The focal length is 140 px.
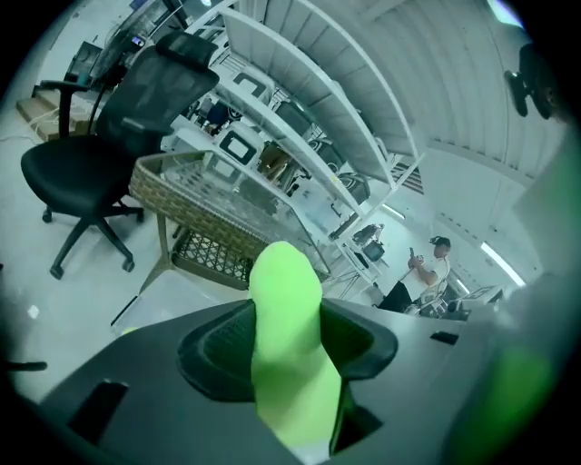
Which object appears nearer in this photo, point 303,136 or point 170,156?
point 170,156

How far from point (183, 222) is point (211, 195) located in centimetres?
10.9

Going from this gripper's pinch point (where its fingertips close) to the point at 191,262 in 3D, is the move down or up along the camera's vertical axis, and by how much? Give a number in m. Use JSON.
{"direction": "down", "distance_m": 0.052}

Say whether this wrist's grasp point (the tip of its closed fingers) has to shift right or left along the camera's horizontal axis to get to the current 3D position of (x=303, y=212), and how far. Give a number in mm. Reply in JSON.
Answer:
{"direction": "right", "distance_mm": 155}

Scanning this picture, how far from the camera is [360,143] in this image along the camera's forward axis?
92.7 cm

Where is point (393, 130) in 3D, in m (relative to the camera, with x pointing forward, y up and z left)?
(0.894, 0.973, -0.990)

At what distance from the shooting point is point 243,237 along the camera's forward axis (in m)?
0.285

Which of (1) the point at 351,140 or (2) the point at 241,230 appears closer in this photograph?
(2) the point at 241,230

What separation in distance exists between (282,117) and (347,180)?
0.729 metres

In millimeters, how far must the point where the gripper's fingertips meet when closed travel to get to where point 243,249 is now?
216

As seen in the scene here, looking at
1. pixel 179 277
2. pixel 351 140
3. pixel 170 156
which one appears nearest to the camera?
pixel 170 156

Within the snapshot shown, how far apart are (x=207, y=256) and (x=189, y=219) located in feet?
1.318

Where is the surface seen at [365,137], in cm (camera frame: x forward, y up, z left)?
(78.5, 70.2, -56.5)

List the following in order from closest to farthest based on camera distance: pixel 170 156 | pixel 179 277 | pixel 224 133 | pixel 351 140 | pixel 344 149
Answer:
pixel 170 156, pixel 179 277, pixel 224 133, pixel 351 140, pixel 344 149

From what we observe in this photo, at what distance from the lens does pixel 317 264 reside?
0.440 m

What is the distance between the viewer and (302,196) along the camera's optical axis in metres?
1.409

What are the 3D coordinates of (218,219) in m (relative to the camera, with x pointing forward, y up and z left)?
(0.256, 0.031, 0.137)

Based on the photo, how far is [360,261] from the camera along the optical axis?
106.4 centimetres

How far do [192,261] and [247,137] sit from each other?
0.805 meters

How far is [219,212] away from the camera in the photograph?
0.268 meters

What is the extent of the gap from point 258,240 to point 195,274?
38.6 cm

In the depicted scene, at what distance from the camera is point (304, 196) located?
54.90 inches

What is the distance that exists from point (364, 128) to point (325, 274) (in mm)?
1005

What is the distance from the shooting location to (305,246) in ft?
1.672

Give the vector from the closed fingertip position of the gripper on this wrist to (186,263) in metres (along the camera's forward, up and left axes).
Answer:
(0.339, -0.058, 0.392)

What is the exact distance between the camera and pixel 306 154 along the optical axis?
2.578ft
